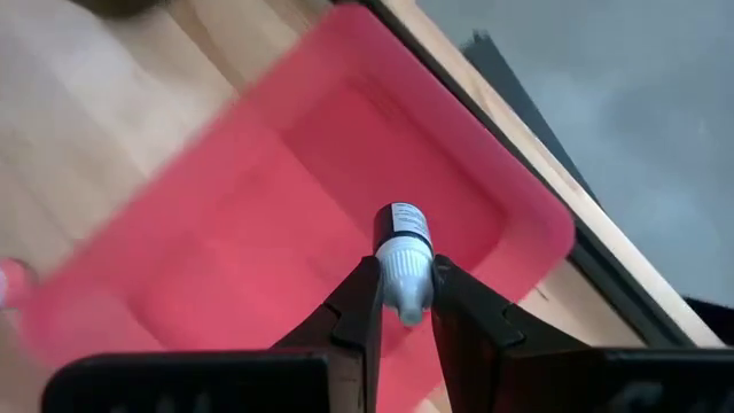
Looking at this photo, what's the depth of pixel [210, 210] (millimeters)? 259 millimeters
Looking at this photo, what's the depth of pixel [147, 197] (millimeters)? 258 millimeters
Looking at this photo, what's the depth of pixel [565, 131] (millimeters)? 1061 millimeters
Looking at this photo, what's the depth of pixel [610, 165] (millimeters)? 1066 millimeters
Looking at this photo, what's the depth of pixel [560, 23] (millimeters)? 1055 millimeters
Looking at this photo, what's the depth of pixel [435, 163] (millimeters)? 268 millimeters
